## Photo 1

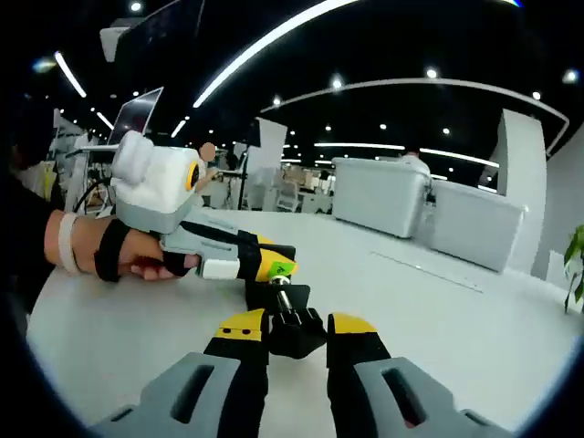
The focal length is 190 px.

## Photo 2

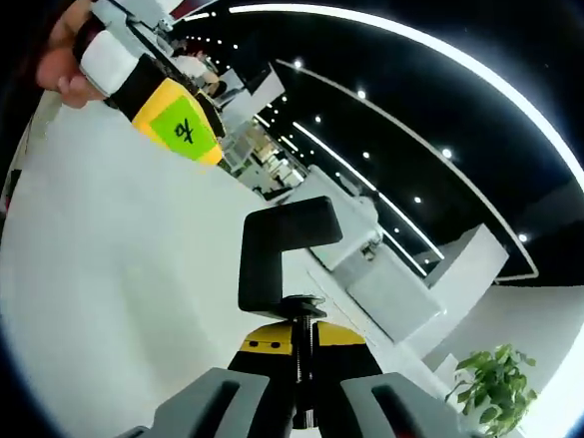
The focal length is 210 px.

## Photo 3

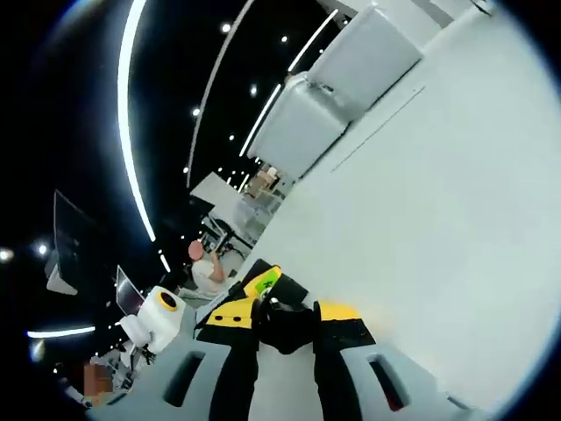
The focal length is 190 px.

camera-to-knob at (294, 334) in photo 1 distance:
0.09 metres.
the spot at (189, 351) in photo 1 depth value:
0.09 metres.
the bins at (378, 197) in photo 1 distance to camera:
0.72 metres.
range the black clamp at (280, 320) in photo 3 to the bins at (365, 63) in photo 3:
0.68 metres.
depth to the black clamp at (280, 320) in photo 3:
0.09 metres.
